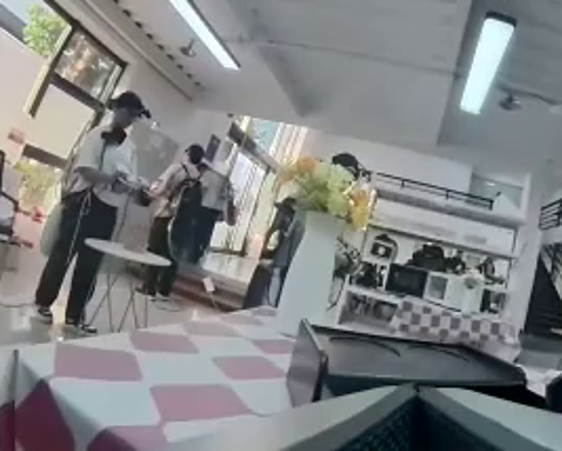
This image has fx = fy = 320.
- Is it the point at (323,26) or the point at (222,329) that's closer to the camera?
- The point at (222,329)
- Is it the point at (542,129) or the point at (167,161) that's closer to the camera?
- The point at (542,129)
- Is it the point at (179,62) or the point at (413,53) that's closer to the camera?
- The point at (413,53)
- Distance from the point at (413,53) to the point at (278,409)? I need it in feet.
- Approximately 10.2 ft
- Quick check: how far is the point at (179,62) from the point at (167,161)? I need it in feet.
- Approximately 4.5 ft
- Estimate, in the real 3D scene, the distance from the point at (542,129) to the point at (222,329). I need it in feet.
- Approximately 12.4 ft
